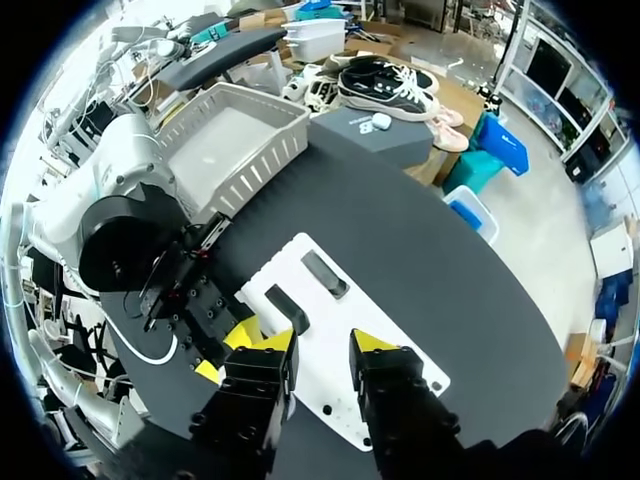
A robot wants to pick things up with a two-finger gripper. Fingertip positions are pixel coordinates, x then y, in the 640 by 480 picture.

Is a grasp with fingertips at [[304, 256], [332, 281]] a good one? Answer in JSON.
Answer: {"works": false, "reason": "finger_hits_object"}

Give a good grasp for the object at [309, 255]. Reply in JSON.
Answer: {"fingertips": [[313, 288], [338, 264]]}

